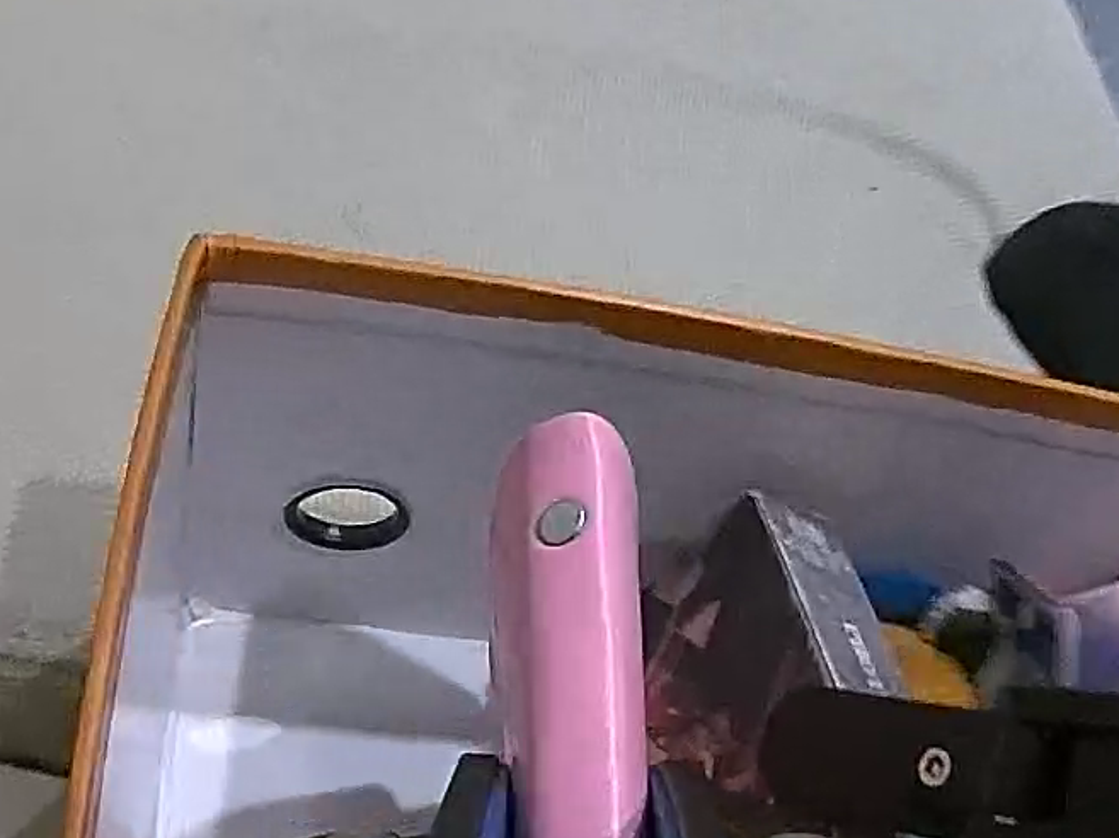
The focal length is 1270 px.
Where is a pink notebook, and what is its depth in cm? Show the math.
Pixel: (571, 711)
Edges: (509, 778), (647, 775)
Apparent size = √((647 - 509)² + (778 - 775)²) = 138 px
Actual size ≈ 1.5 cm
Distance from the camera = focal length · actual size / apparent size = 1270 · 1.5 / 138 = 13.8 cm
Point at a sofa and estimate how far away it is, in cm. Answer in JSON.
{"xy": [327, 28], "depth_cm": 38.2}
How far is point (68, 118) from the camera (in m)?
0.34
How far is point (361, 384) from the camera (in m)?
0.20
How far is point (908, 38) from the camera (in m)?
0.47
